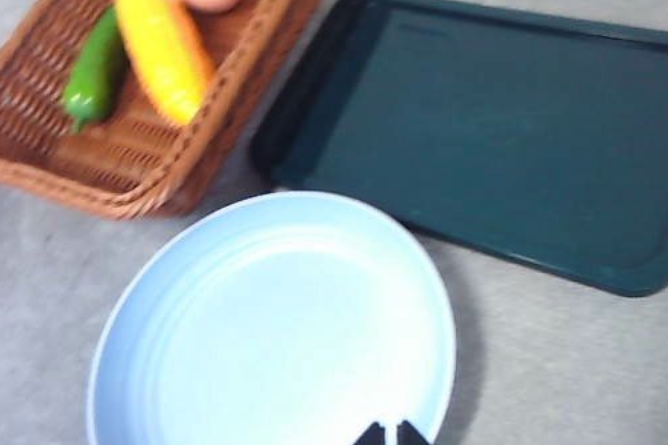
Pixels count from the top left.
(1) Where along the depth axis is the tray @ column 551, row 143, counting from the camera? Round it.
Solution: 34 centimeters
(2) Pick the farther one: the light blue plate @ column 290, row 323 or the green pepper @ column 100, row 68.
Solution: the green pepper
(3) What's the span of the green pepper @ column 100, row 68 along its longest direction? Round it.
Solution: 9 centimeters
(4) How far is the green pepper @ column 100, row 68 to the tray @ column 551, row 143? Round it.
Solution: 31 centimeters
